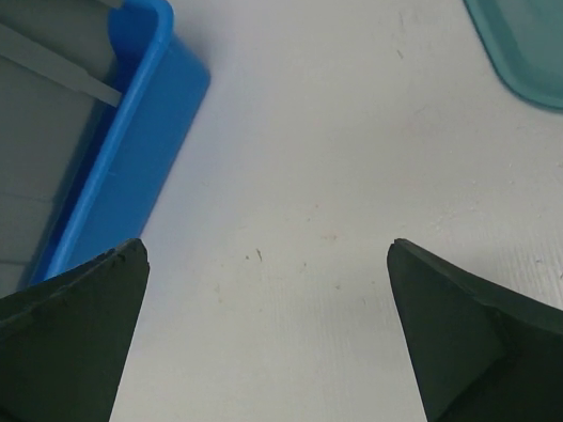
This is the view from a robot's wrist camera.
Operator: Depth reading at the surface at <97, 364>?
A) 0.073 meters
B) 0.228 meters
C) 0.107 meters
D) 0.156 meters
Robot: C
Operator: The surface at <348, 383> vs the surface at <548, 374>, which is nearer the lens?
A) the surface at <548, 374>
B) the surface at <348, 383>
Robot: A
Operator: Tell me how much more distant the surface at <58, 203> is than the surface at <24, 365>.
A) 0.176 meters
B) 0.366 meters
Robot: B
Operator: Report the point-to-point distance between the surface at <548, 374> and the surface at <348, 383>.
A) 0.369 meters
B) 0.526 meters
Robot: A
